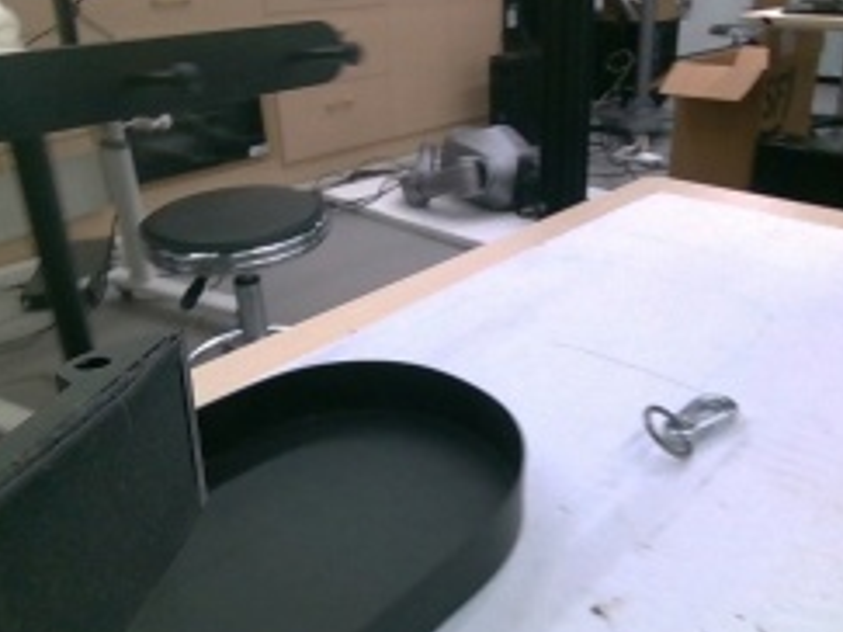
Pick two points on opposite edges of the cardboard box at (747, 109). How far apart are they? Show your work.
Actual span ≈ 41.4 cm
Opposite edges: (678, 109), (810, 109)
Span in the image = 810 - 678 = 132 px
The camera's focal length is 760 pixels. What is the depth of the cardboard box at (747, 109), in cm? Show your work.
Distance = focal length × actual span / span in the image = 760 × 41.4 / 132 = 238.4 cm
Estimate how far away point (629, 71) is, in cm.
360.5
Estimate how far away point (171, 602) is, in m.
0.29
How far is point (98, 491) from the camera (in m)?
0.07
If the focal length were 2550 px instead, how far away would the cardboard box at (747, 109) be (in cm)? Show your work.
Distance = focal length × actual span / span in the image = 2550 × 41.4 / 132 = 799.8 cm
